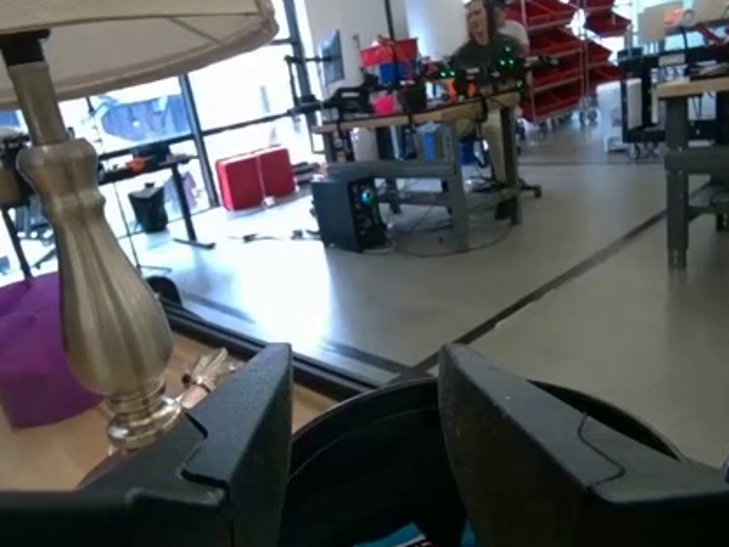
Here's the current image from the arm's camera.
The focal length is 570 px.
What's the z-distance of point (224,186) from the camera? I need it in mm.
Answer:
I'd estimate 4972 millimeters.
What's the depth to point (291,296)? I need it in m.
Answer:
3.301 meters or so.
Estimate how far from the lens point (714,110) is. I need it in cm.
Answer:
It's 276.9 centimeters away.
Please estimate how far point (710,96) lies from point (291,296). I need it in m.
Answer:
The distance is about 2.300 meters.
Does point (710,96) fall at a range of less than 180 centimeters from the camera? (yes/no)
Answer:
no
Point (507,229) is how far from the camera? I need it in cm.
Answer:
That's 376.8 centimeters.
